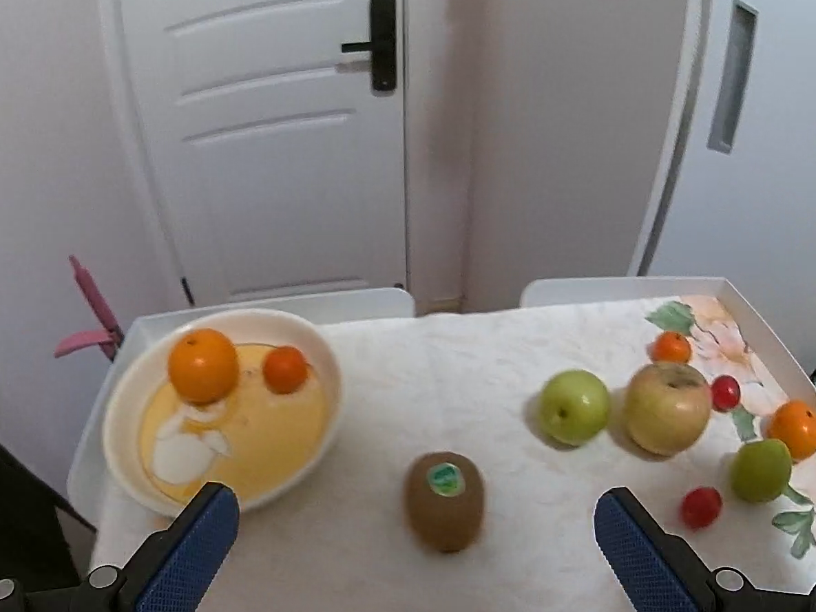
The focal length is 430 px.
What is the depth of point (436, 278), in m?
1.405
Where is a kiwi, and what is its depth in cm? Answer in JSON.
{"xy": [444, 502], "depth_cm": 23.2}
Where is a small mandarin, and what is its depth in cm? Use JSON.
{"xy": [284, 370], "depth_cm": 31.0}
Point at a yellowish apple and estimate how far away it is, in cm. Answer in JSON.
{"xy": [668, 409], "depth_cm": 25.2}
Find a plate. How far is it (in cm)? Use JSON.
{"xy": [119, 421], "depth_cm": 27.1}
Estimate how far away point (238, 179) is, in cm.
103.7
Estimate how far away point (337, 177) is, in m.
1.093
